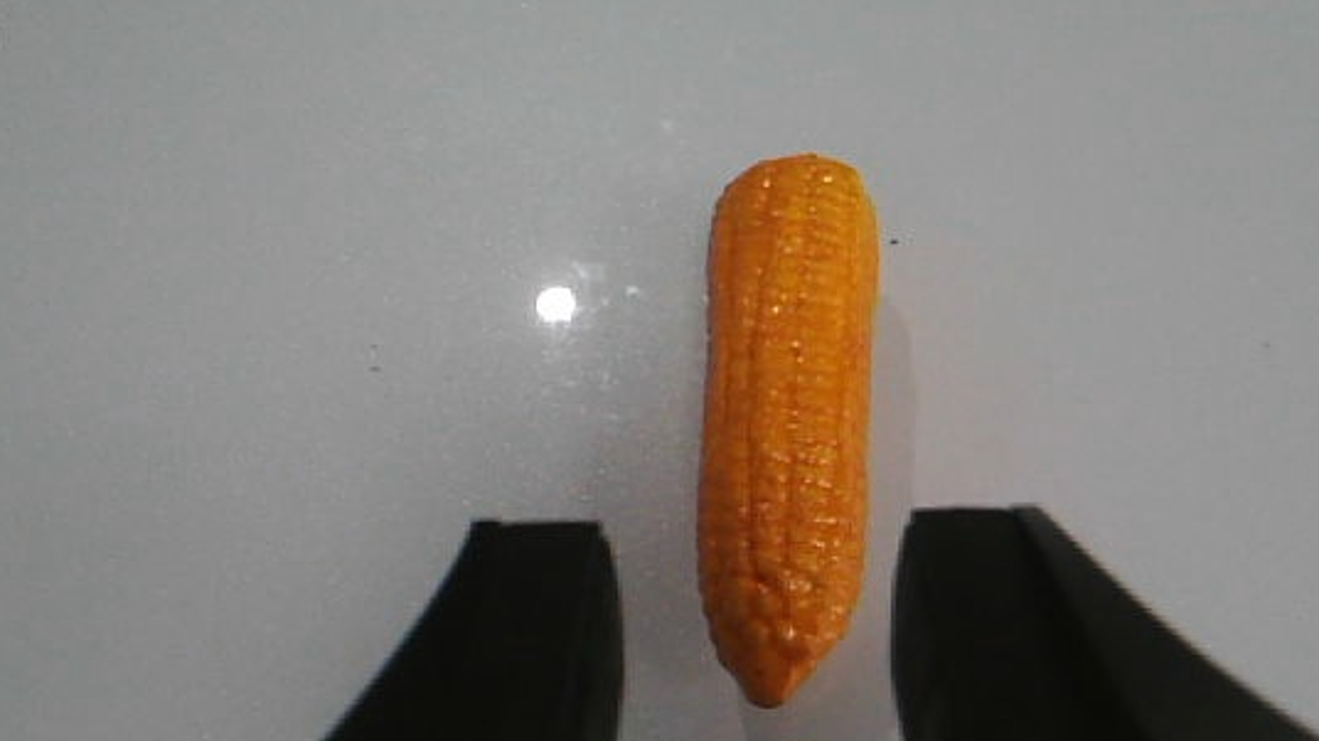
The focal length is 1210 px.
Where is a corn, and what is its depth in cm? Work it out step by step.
Pixel: (796, 249)
Endpoints: (774, 705), (798, 155)
Size in the image = sqrt((798 - 774)**2 + (705 - 155)**2) = 551 px
Actual size ~ 13.3 cm
Distance from the camera = focal length * actual size / size in the image = 1210 * 13.3 / 551 = 29.2 cm
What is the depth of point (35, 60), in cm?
40.1
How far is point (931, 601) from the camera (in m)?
0.101
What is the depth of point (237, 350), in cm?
33.8
